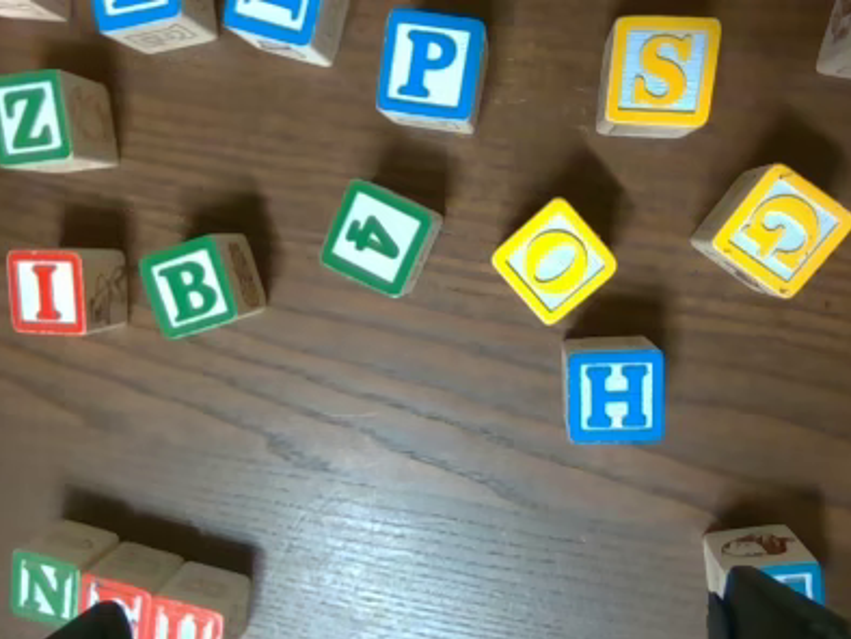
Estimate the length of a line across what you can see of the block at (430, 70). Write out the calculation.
Physical span ≈ 3.1 cm
Edge pixels: (383, 64), (481, 78)
Span in the image = sqrt((481 - 383)^2 + (78 - 64)^2) = 99 px
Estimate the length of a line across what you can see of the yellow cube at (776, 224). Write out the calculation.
Physical span ≈ 3.3 cm
Edge pixels: (738, 276), (809, 181)
Span in the image = sqrt((809 - 738)^2 + (276 - 181)^2) = 119 px
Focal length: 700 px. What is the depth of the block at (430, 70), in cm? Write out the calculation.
Distance from the camera = focal length * physical span / span in the image = 700 * 3.1 / 99 = 21.9 cm
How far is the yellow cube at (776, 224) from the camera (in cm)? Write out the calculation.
Distance from the camera = focal length * physical span / span in the image = 700 * 3.3 / 119 = 19.4 cm
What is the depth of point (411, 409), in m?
0.270
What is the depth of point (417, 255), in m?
0.229
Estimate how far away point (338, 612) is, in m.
0.295
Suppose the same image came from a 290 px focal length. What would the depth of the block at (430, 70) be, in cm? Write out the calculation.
Distance from the camera = focal length * physical span / span in the image = 290 * 3.1 / 99 = 9.1 cm
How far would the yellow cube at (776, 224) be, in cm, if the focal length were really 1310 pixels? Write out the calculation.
Distance from the camera = focal length * physical span / span in the image = 1310 * 3.3 / 119 = 36.3 cm
